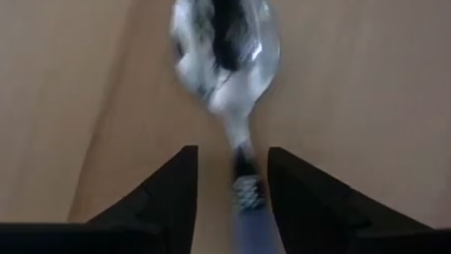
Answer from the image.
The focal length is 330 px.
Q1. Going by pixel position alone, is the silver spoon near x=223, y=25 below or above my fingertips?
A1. above

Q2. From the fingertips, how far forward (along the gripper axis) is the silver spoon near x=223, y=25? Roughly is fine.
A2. about 8 mm

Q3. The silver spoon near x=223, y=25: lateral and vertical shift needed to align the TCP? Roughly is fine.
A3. left: 5 mm / up: 45 mm

